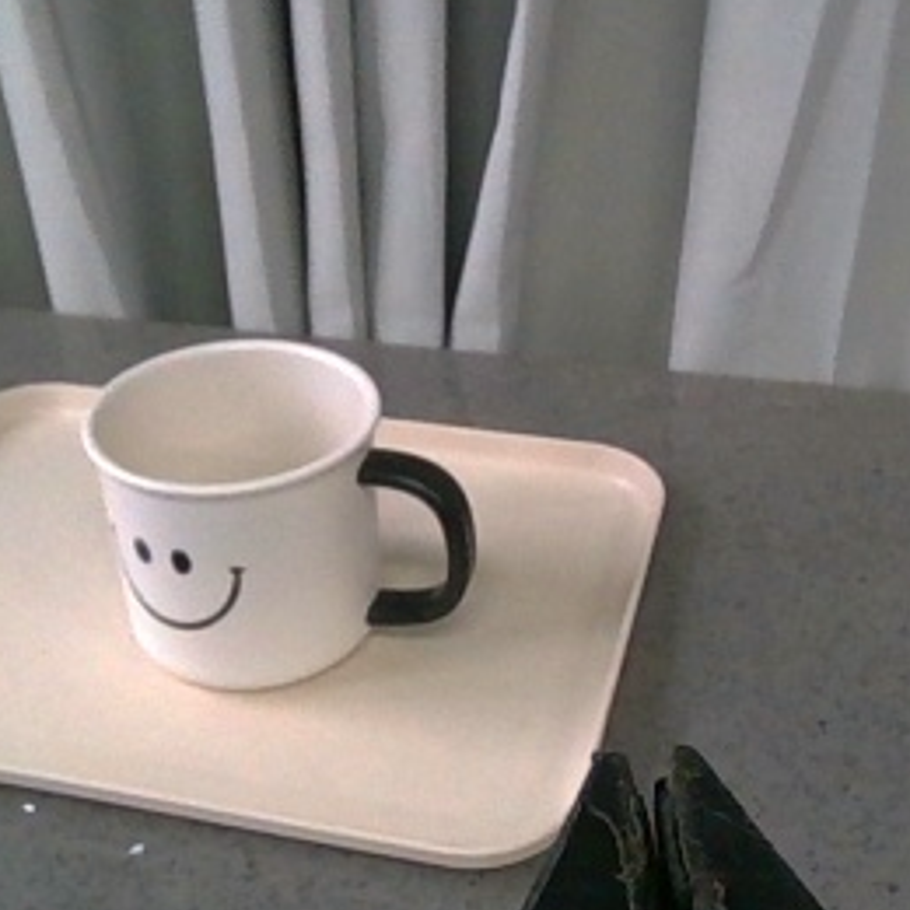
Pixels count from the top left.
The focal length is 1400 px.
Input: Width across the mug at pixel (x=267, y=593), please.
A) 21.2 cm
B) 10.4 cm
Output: B
